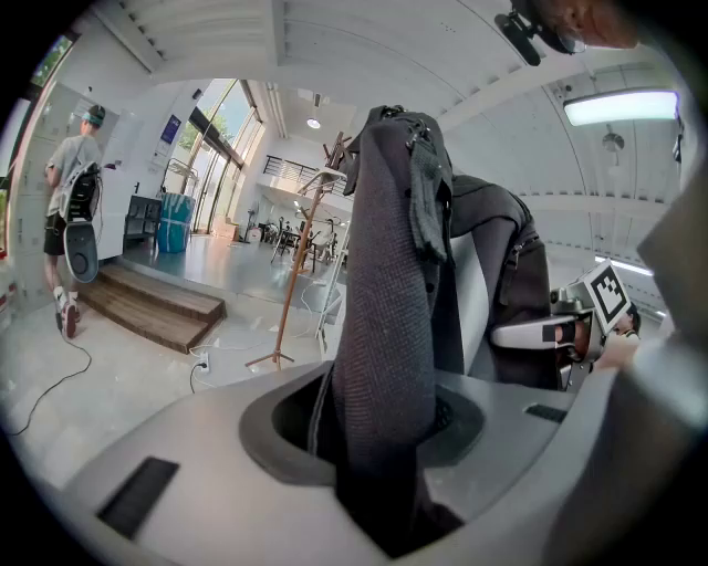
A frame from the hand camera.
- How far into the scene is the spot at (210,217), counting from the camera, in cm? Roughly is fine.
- Estimated at 394 centimeters.
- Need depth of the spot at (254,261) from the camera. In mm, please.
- Estimated at 3067 millimeters.
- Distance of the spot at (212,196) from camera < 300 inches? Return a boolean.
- true
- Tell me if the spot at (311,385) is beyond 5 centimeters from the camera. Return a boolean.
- true
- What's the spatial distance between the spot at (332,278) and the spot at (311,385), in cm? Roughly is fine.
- Roughly 163 centimeters in a straight line.
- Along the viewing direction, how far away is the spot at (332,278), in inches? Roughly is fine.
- The depth is 66 inches.
